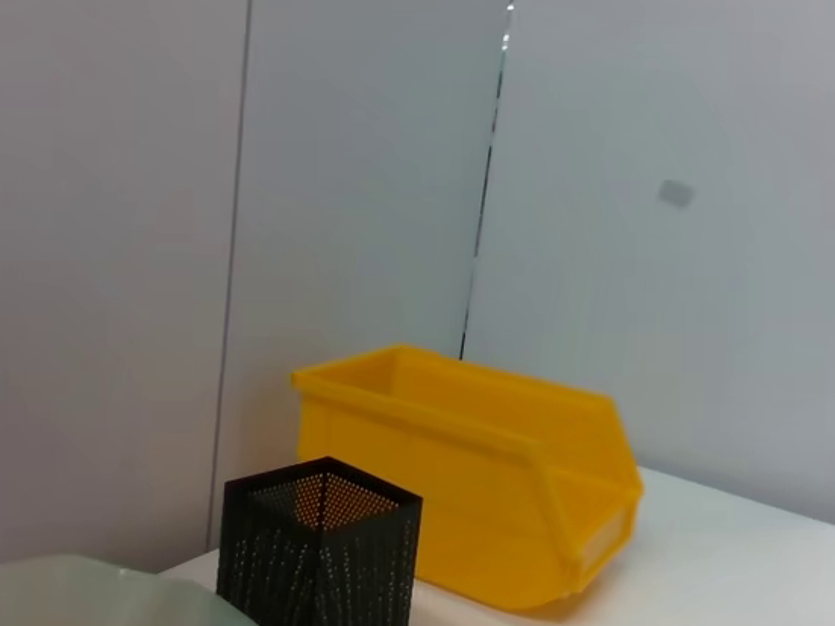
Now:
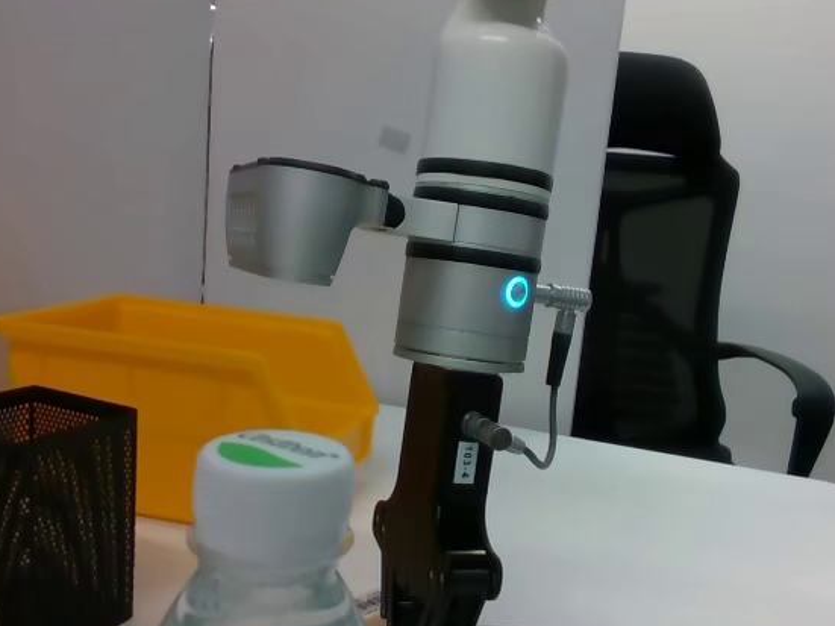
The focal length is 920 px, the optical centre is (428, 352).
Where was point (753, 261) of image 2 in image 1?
out of view
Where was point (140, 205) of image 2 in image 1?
[419, 252]
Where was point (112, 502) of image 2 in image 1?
[393, 586]
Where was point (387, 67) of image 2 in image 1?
[676, 120]
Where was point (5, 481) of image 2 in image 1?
[305, 565]
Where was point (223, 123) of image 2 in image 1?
[502, 170]
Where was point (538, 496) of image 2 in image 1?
[814, 605]
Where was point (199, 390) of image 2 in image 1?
[472, 465]
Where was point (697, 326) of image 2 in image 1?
out of view
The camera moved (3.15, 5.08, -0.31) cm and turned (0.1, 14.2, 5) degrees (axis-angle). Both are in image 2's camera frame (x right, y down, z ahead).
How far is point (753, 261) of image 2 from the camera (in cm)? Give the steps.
In image 1: out of view, so can't triangulate
Depth by eye ≈ 241.9 cm
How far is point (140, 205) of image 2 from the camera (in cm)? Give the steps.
In image 1: (419, 252)
Lens distortion: small
With the camera's turn undone = (419, 252) rotated by (-0.1, -14.2, -5) degrees = (177, 262)
Shift in y = 262 − 205 = 57 px
Pixels from centre = 262 − 352 = -90 px
Depth = (focal length × move down − pixels from centre × move ahead) ÷ shift = (920 × 5.08 − (-90) × (-0.31)) ÷ 57 = (4673.6 − 27.9) ÷ 57 = 4645.7 ÷ 57 = 81.5 cm
